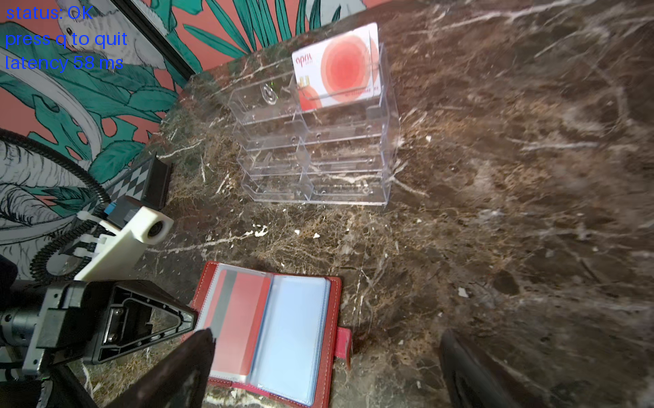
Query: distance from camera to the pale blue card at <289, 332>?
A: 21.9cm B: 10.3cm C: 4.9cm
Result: A: 21.9cm
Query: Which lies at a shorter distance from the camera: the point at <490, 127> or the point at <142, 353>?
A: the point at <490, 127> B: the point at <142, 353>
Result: A: the point at <490, 127>
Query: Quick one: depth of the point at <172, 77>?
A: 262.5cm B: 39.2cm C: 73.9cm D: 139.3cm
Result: C: 73.9cm
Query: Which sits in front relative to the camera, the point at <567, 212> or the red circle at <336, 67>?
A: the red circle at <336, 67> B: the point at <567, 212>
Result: B: the point at <567, 212>
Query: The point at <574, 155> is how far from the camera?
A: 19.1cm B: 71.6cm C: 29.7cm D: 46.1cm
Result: A: 19.1cm
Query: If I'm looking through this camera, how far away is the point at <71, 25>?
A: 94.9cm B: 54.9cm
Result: B: 54.9cm
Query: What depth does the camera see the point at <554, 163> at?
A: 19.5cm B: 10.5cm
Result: A: 19.5cm
